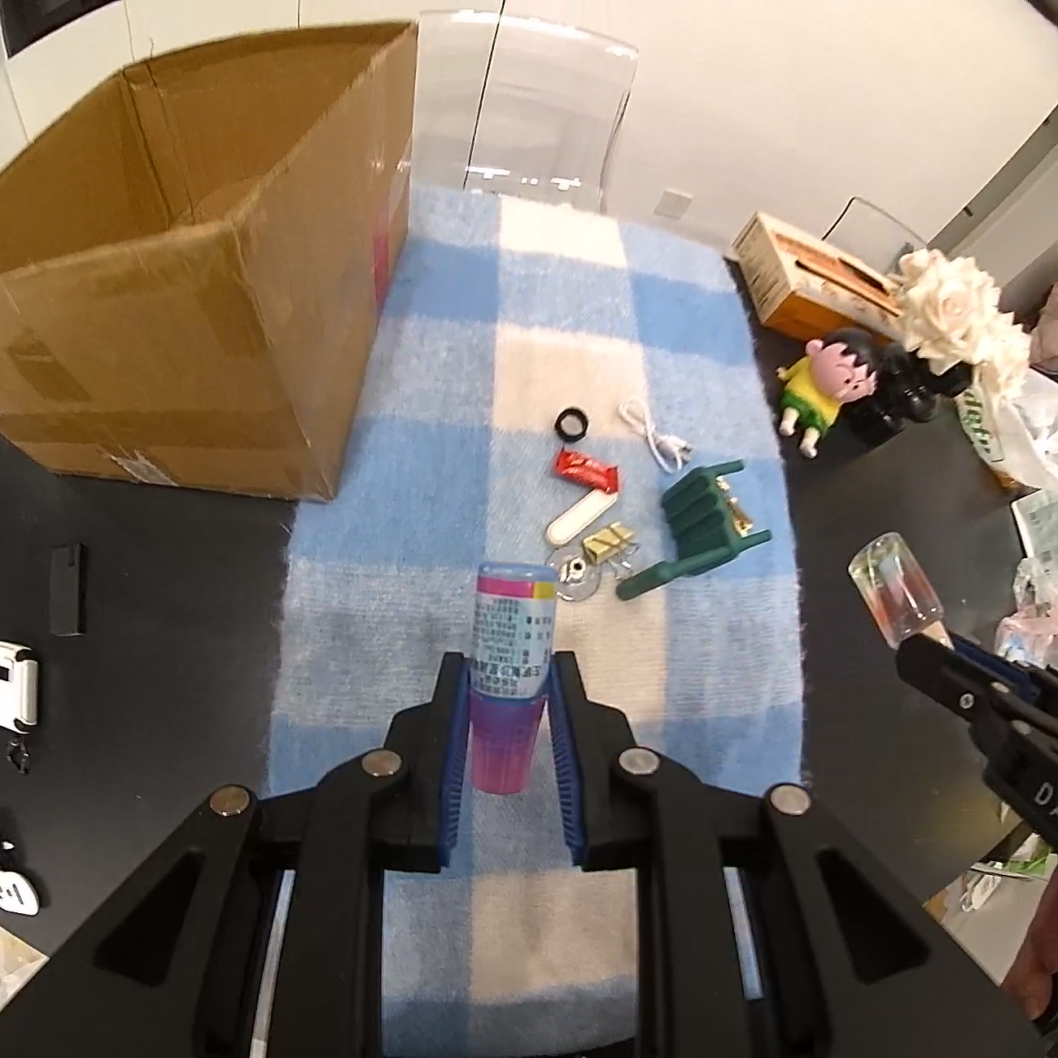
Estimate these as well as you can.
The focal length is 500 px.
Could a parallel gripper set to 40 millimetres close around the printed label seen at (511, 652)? yes
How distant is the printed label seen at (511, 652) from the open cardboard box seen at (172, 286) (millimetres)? Straight line: 157 millimetres.
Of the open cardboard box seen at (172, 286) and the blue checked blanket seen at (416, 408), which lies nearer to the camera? Should be the open cardboard box.
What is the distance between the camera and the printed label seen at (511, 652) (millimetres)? 109 millimetres, roughly.
